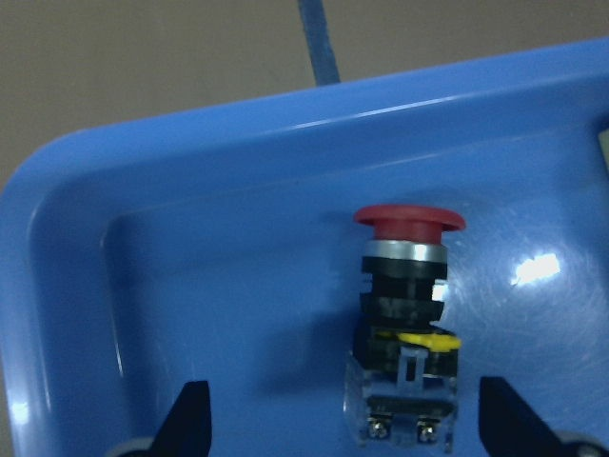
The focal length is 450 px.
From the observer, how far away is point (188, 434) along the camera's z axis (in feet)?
0.362

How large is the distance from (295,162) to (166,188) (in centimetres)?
5.2

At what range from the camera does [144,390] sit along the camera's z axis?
0.602 ft

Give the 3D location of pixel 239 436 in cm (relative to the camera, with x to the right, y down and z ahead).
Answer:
(-3.0, 8.6, 18.5)

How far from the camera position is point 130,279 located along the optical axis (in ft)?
0.606

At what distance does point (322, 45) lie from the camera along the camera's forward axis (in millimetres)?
198

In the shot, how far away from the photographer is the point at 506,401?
123mm

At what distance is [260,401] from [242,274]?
53 mm

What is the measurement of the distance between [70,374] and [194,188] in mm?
82

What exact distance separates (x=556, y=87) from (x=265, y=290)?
13.5 cm

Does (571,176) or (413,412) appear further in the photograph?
(571,176)

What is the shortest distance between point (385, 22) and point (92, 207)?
14.8 cm

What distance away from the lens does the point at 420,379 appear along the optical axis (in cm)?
15.6

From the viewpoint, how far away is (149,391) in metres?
0.184

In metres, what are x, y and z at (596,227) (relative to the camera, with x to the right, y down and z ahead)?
(0.123, -0.001, 0.192)

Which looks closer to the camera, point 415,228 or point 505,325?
point 415,228

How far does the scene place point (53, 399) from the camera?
0.503 feet

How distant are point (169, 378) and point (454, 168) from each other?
0.488 ft

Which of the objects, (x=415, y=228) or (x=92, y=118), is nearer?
(x=415, y=228)

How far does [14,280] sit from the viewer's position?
15.4 centimetres

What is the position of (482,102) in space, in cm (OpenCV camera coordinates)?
(6.2, -4.6, 16.1)
